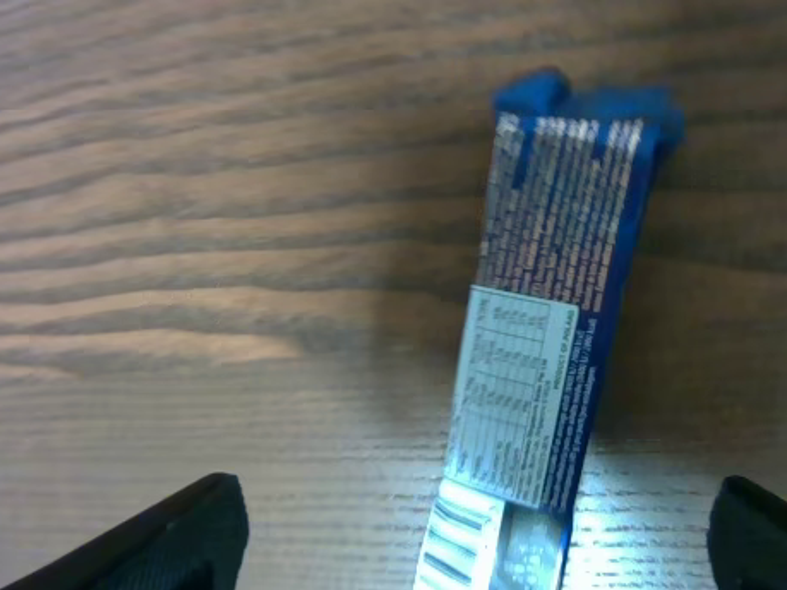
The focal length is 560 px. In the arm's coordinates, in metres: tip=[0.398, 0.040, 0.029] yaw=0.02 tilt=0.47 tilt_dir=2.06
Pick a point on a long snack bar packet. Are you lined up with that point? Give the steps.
Long snack bar packet: at (583, 144)
Going straight down, the gripper lands at: (487, 472)
Gap right in the image ≈ 0.018 m
Gap up in the image ≈ 0.066 m
Image right, in the arm's axes = (cos(yaw), sin(yaw)) = (cos(0.02), sin(0.02)) = (1.000, 0.020)
Image up, in the arm's axes = (-sin(yaw), cos(yaw)) = (-0.020, 1.000)
Move = gap right × image right + gap up × image up = 0.018 × (1.000, 0.020) + 0.066 × (-0.020, 1.000) = (0.017, 0.066) m
Target = tip + move = (0.398, 0.040) + (0.017, 0.066) = (0.415, 0.106) m
Length of the move = √(0.017² + 0.066²) = 0.068 m
Lined up (within 0.02 m)? 0.068 ≥ 0.02, so no
